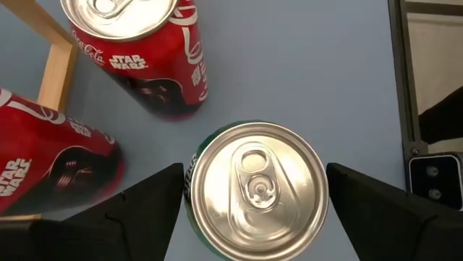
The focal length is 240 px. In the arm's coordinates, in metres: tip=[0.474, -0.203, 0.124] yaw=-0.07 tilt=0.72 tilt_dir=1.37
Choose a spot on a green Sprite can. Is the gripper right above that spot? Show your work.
Green Sprite can: pixel (255, 190)
Spot straight below the gripper: (255, 174)
Gap right in the image ≈ -0.003 m
Gap up in the image ≈ -0.010 m
Image right, in the arm's axes = (cos(yaw), sin(yaw)) = (cos(-0.07), sin(-0.07)) = (0.998, -0.070)
Image up, in the arm's axes = (-sin(yaw), cos(yaw)) = (0.070, 0.998)
Move = gap right · image right + gap up · image up = -0.003 · (0.998, -0.070) + (-0.010) · (0.070, 0.998) = (-0.004, -0.010) m
New position = tip + move = (0.474, -0.203) + (-0.004, -0.010) = (0.470, -0.213) m
Length of the move = √((-0.004)² + (-0.010)²) = 0.011 m
Lined up (within 0.02 m)? 0.011 < 0.02, so yes
